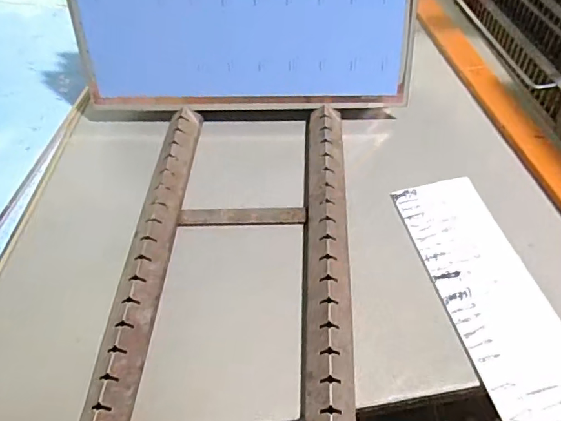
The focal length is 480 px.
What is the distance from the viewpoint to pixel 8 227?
1.432ft

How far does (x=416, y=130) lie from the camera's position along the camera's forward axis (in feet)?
1.600

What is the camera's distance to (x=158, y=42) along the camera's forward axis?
0.468 metres

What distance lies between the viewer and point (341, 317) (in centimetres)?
35.1

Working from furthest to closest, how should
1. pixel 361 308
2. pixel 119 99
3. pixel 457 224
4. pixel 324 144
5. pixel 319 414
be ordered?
1. pixel 119 99
2. pixel 324 144
3. pixel 457 224
4. pixel 361 308
5. pixel 319 414

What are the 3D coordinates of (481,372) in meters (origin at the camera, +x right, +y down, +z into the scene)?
(0.138, 0.110, 0.330)

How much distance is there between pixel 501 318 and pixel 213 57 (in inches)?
13.82

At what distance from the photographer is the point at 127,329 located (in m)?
0.351

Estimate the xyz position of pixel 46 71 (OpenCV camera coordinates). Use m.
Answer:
(-0.284, -0.169, 0.581)

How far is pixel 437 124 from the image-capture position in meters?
0.488

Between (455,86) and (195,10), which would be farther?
(455,86)

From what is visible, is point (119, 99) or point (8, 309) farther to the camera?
point (119, 99)

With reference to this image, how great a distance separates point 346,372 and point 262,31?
319 mm

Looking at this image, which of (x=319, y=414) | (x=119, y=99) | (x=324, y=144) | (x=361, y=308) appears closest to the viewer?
(x=319, y=414)

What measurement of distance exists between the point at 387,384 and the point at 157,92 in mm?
355

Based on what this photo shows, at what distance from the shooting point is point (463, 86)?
1.703 feet

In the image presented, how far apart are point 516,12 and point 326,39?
45.3cm

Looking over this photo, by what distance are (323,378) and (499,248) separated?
18.8 cm

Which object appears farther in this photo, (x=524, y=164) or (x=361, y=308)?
(x=524, y=164)

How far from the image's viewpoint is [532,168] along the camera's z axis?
1.431 feet

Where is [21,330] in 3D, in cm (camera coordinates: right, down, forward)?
(-20.3, 9.4, 38.9)

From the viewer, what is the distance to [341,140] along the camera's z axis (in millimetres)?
483

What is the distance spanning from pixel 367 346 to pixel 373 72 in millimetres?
268
